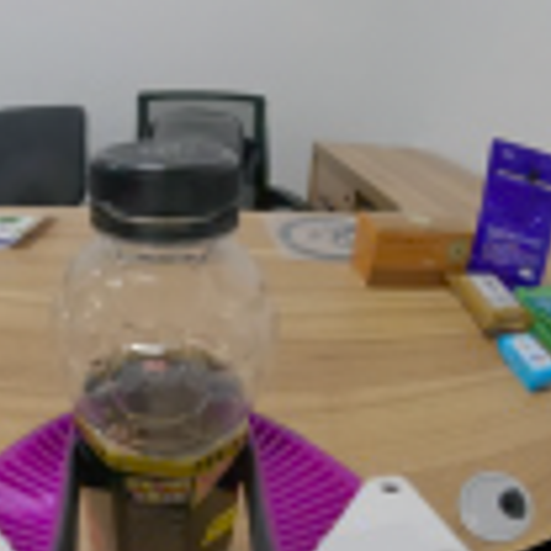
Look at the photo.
Find the black screw lid and give the pixel. 161,188
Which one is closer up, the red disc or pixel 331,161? The camera can't see the red disc from here.
